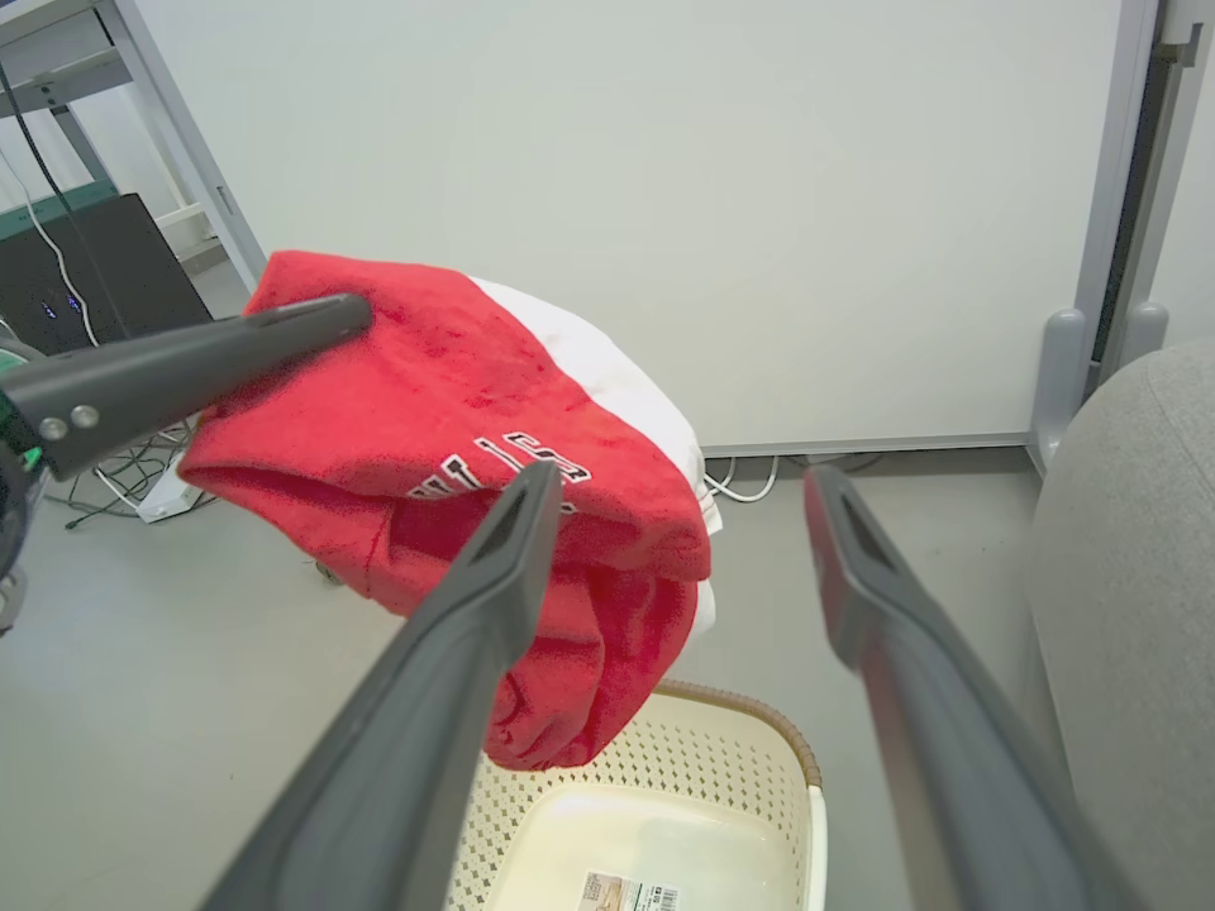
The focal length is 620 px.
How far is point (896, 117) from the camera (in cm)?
57.8
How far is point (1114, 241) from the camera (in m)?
0.616
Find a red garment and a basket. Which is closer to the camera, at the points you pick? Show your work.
Red garment: pixel (368, 444), depth ≈ 14.5 cm
Basket: pixel (684, 818), depth ≈ 52.7 cm
Compare the depths: 14.5 < 52.7
Answer: red garment
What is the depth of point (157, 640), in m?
0.846
